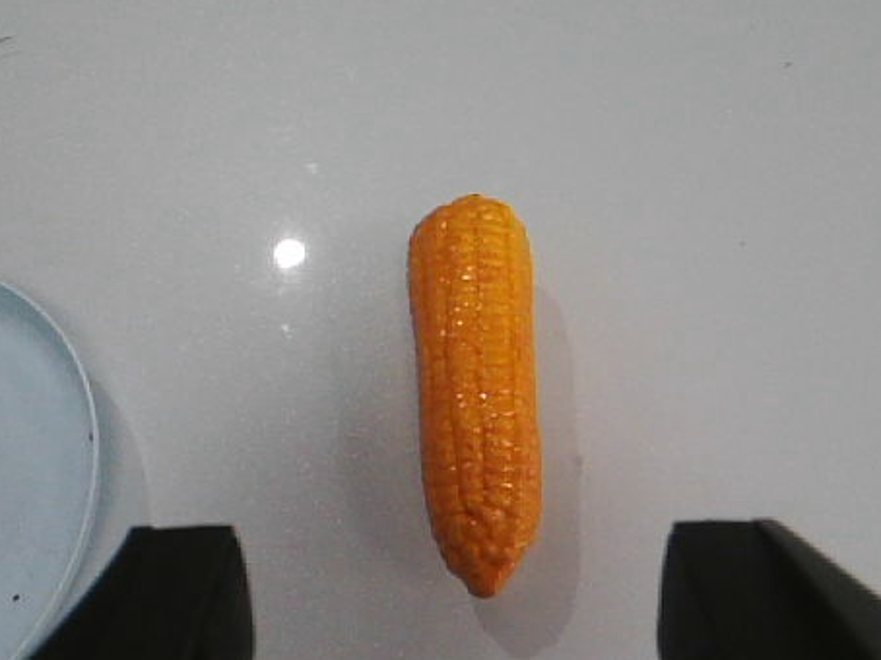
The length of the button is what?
no button visible
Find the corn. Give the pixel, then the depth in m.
(476, 391), 0.305 metres
